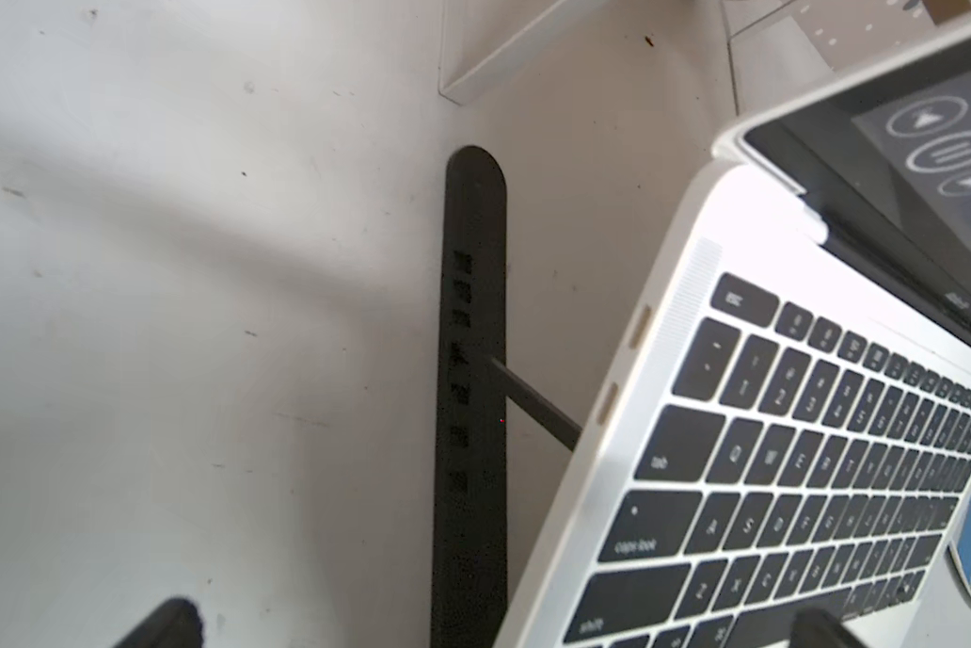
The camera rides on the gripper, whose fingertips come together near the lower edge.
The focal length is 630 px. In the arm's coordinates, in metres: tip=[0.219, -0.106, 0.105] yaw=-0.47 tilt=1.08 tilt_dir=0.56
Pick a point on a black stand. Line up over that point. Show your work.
Black stand: pixel (477, 384)
Going straight down, the gripper lands at: (233, 598)
Offset right in the picture ≈ 0.073 m
Offset up in the picture ≈ 0.060 m
Picture right, in the arm's axes = (cos(yaw), sin(yaw)) = (cos(-0.47), sin(-0.47)) = (0.892, -0.453)
Picture up, in the arm's axes = (-sin(yaw), cos(yaw)) = (0.453, 0.892)
Move = offset right × picture right + offset up × picture up = 0.073 × (0.892, -0.453) + 0.060 × (0.453, 0.892) = (0.092, 0.020) m
New position = tip + move = (0.219, -0.106) + (0.092, 0.020) = (0.311, -0.086) m
Length of the move = √(0.092² + 0.020²) = 0.094 m
Lined up before the move (within 0.02 m)? 0.094 ≥ 0.02, so no
